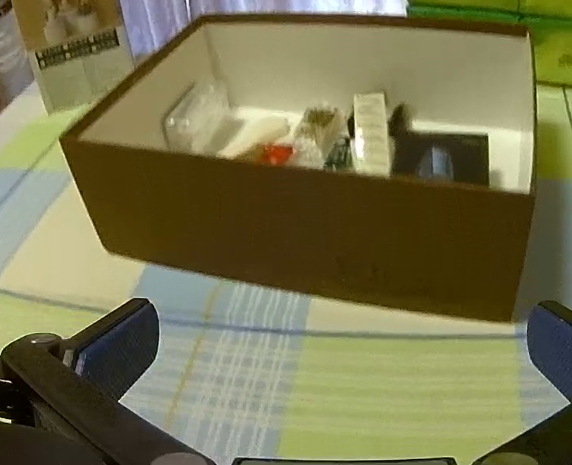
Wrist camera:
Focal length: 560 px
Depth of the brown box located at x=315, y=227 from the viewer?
36.5cm
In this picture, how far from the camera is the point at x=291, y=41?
54.9cm
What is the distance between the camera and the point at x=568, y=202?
44.4cm
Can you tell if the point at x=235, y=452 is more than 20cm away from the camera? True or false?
True
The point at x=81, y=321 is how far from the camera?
43.2cm
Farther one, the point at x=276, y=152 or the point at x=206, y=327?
The point at x=276, y=152
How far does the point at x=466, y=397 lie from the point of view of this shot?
33.5cm
